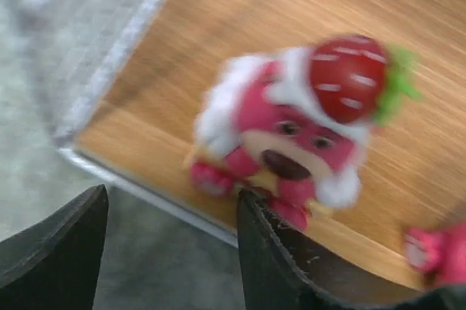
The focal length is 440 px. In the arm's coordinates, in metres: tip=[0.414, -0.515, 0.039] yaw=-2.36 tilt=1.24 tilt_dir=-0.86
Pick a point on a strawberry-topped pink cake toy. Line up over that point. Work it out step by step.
Strawberry-topped pink cake toy: pixel (297, 112)
Spot straight below the gripper: (168, 203)
Offset right in the picture: about 0.023 m
Offset up in the picture: about 0.009 m
Picture right, in the arm's axes = (cos(yaw), sin(yaw)) = (cos(-2.36), sin(-2.36)) = (-0.710, -0.704)
Picture up, in the arm's axes = (-sin(yaw), cos(yaw)) = (0.704, -0.710)
Move = offset right * picture right + offset up * picture up = 0.023 * (-0.710, -0.704) + 0.009 * (0.704, -0.710) = (-0.010, -0.023) m
New position = tip + move = (0.414, -0.515) + (-0.010, -0.023) = (0.404, -0.538) m
Length of the move = sqrt((-0.010)^2 + (-0.023)^2) = 0.025 m
Lined up before moving (within 0.02 m)? 0.025 >= 0.02, so no
